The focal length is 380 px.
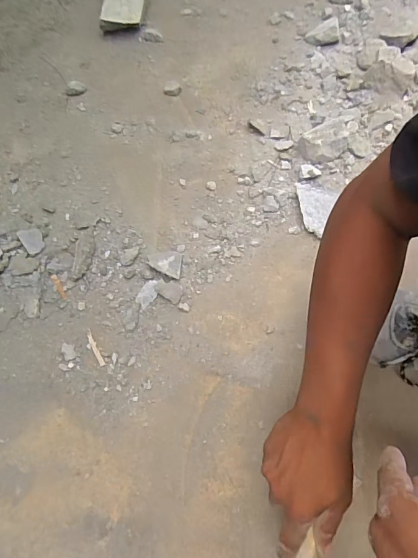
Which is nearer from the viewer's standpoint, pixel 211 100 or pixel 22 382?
pixel 22 382

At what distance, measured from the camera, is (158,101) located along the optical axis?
706mm

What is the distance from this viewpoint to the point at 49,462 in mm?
464

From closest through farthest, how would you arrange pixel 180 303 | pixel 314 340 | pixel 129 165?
1. pixel 314 340
2. pixel 180 303
3. pixel 129 165

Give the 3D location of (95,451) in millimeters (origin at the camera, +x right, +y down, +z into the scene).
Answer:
(-142, 215, 471)

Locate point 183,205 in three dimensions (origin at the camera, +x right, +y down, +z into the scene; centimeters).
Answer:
(-4.1, -11.9, 61.6)

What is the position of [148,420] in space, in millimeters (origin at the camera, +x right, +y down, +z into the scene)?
(-78, 183, 485)

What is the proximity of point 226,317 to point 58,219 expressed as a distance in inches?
12.21

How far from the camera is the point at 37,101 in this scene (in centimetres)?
70.7

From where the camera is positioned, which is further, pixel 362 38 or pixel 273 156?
pixel 362 38

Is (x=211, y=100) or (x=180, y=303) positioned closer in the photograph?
(x=180, y=303)

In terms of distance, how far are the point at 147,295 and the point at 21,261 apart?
0.198m

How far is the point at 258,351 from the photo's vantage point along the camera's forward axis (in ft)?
1.726

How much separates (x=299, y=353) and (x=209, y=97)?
50.8 cm

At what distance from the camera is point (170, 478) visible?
461 mm

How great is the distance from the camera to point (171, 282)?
547mm

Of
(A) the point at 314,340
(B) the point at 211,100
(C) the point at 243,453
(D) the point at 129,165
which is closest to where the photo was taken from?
(A) the point at 314,340

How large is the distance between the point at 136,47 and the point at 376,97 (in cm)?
48.7

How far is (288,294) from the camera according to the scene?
55.9cm

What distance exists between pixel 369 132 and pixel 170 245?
41.7cm

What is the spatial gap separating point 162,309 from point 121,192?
220 millimetres

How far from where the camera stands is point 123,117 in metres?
0.692

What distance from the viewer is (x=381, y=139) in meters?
0.671
